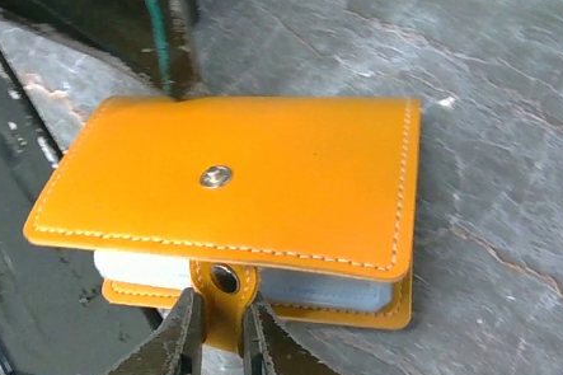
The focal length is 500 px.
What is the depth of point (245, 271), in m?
0.134
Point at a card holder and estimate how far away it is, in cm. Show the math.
Position in the image: (280, 197)
Opposite edges: (26, 223), (413, 223)
Apparent span = 413 - 26 = 387 px
Actual span ≈ 10.3 cm
Distance = focal length × actual span / apparent span = 500 × 10.3 / 387 = 13.3 cm
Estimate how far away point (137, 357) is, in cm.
9.5
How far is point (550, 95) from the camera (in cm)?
16.0
